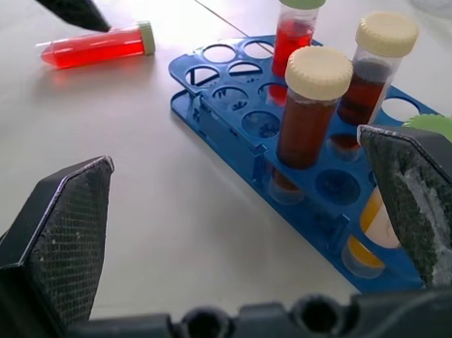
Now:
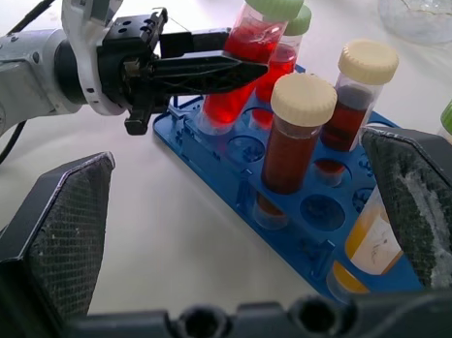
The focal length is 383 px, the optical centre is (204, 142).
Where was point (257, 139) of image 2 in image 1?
[274, 115]
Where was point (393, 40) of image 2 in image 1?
[418, 14]
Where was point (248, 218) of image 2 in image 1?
[264, 193]
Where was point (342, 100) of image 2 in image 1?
[359, 74]
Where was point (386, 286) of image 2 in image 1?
[400, 259]
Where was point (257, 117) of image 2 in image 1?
[274, 93]
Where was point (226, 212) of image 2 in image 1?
[242, 188]
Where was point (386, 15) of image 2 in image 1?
out of view
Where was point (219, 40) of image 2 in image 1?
moved
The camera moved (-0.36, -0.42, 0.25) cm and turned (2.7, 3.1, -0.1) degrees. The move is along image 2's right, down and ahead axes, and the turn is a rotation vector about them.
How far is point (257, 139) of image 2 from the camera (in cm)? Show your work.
Same point in image 1: (274, 115)
Lens distortion: small
Without the rotation = (274, 115) rotated by (-2.7, -3.1, 0.1) degrees = (253, 133)
Disparity in y = 133 - 139 = -6 px, too small to triangulate
Estimated depth ≈ 27.5 cm
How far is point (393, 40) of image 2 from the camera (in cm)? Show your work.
Same point in image 1: (418, 14)
Lens distortion: small
Without the rotation = (418, 14) rotated by (-2.7, -3.1, 0.1) degrees = (389, 37)
Disparity in x = 389 - 393 = -4 px, too small to triangulate
Estimated depth ≈ 50.4 cm
